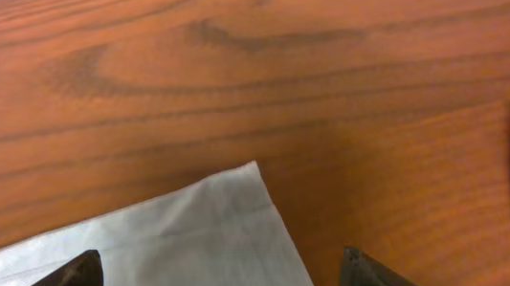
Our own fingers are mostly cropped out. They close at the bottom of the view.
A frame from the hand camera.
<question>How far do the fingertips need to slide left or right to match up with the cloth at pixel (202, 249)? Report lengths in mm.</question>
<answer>left by 7 millimeters</answer>
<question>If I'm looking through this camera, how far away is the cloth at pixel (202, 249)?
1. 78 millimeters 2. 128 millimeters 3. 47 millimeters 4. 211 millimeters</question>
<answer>2</answer>
